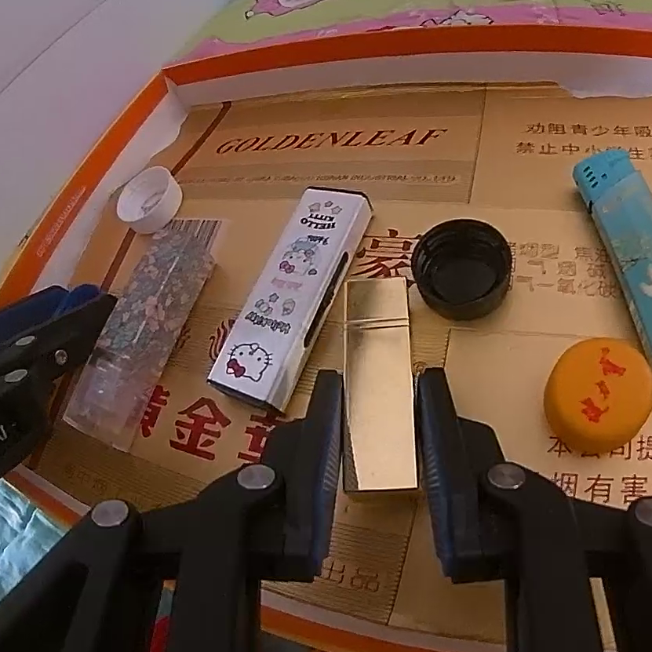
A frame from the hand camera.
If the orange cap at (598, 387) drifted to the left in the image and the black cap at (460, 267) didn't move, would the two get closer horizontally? Yes.
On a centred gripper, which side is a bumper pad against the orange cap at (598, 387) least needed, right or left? Left.
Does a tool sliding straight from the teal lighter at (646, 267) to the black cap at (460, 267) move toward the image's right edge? No.
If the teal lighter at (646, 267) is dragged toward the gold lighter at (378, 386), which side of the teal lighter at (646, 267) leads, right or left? Left.
